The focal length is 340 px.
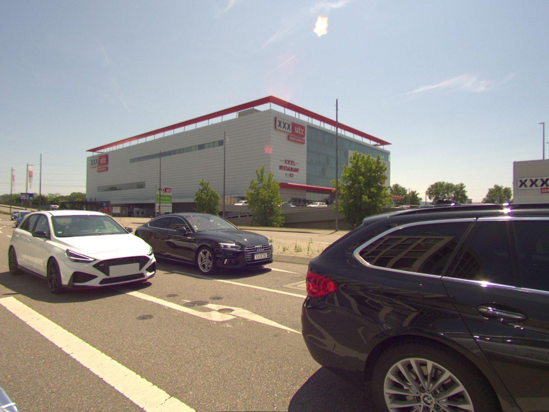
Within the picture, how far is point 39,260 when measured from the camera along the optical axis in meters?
6.34

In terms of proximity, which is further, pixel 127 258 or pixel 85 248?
pixel 127 258

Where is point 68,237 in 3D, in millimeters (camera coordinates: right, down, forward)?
(-3960, 577, 6334)

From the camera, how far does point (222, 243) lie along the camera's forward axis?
24.8 ft

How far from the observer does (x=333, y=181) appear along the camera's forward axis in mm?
36695

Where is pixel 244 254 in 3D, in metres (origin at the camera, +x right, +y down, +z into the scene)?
(-0.67, 1.04, 7.58)

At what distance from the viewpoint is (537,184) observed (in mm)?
30771

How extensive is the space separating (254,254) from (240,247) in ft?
1.18

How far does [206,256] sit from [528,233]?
642 cm

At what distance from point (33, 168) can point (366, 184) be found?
7203 centimetres

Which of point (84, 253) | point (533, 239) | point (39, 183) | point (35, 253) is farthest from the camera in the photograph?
point (39, 183)

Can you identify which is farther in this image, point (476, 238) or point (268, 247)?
point (268, 247)

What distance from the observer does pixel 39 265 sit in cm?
631

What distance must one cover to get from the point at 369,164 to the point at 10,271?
31791 millimetres

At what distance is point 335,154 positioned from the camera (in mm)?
31046

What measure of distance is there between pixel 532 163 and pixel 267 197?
85.1 feet

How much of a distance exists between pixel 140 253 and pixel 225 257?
1790 mm

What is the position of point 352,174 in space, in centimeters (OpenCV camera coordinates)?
(767, -302, 3426)

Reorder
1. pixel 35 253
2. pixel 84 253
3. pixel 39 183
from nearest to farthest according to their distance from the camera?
pixel 84 253, pixel 35 253, pixel 39 183

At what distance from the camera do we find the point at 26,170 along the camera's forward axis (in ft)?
232

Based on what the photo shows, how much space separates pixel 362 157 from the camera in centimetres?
3458

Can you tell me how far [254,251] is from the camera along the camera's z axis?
7.71 meters

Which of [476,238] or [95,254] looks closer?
[476,238]
